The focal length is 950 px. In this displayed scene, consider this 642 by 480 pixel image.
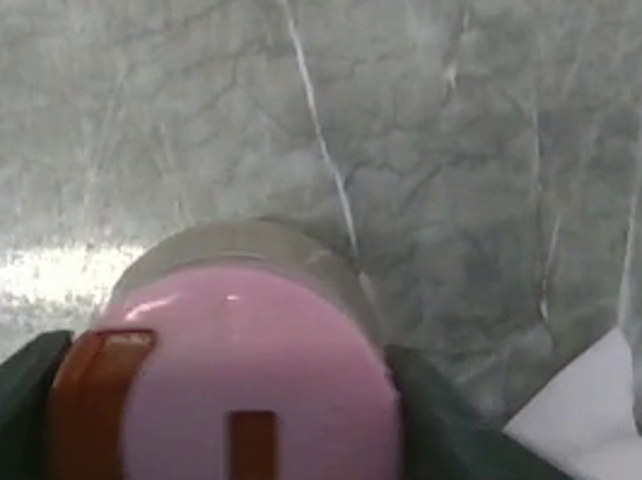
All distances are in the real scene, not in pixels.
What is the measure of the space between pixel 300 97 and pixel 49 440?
0.127 meters

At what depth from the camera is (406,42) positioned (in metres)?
0.229

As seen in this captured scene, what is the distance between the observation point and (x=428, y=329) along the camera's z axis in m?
0.229

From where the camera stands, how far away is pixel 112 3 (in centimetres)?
22.4

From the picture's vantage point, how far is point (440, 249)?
9.03 inches

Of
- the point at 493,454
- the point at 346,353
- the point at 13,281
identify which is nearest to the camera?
the point at 493,454

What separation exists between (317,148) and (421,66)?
0.032 metres

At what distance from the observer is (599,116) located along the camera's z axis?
232 millimetres

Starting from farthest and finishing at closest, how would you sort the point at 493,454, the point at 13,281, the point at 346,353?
the point at 13,281 > the point at 346,353 > the point at 493,454

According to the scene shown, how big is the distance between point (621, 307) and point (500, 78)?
0.063m

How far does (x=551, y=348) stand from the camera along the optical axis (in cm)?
23.1

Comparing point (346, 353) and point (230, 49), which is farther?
point (230, 49)

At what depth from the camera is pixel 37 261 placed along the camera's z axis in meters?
0.223

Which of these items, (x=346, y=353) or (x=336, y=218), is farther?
(x=336, y=218)

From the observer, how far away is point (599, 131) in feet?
0.761

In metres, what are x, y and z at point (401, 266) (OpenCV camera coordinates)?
(0.019, 0.006, 0.229)

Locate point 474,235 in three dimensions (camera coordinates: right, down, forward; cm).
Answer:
(3.7, -0.1, 23.0)

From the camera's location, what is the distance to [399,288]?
0.750ft

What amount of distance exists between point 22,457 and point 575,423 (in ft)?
0.440

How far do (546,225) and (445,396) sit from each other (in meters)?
0.120

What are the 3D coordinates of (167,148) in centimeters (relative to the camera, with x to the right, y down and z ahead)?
(-3.7, -2.2, 22.5)

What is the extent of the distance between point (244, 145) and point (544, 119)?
72 mm

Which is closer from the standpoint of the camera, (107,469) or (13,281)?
(107,469)
